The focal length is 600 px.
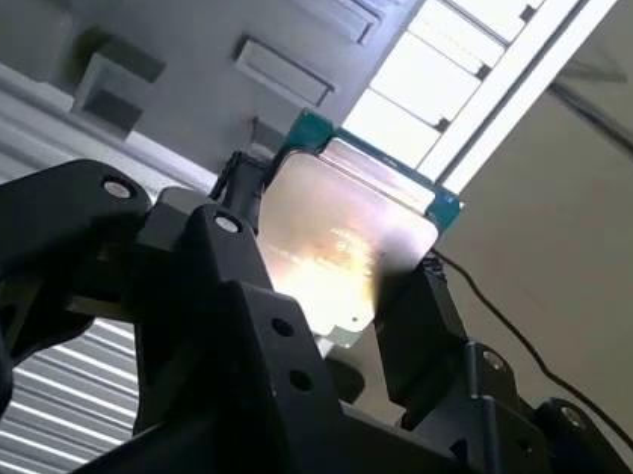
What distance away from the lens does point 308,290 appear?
0.487 feet

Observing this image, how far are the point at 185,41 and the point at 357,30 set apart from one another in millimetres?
98

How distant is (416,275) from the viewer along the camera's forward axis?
147 millimetres

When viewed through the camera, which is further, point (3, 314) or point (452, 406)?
point (452, 406)

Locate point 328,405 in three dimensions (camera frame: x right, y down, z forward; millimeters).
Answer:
(2, 22, 76)

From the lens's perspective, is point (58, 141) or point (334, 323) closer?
point (334, 323)

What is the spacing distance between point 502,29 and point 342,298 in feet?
0.869

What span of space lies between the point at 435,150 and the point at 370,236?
0.864 ft

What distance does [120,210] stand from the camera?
101mm

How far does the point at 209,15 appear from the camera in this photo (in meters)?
0.335

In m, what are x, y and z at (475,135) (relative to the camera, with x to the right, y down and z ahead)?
(0.102, -0.066, 0.386)

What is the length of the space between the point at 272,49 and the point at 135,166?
0.393 ft

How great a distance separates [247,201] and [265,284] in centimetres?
3.5

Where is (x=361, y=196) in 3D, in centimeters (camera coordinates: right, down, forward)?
(1.0, -0.9, 13.5)

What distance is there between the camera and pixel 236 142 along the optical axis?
374 millimetres

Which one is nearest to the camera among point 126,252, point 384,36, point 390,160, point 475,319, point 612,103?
point 126,252

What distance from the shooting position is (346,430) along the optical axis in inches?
2.90

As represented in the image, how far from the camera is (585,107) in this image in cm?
66.4

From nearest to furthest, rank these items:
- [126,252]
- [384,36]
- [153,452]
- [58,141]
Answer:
[153,452] → [126,252] → [384,36] → [58,141]

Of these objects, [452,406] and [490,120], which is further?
[490,120]

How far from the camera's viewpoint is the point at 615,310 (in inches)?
59.12

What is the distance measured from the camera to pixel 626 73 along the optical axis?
3.914ft

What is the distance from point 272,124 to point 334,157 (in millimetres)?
244
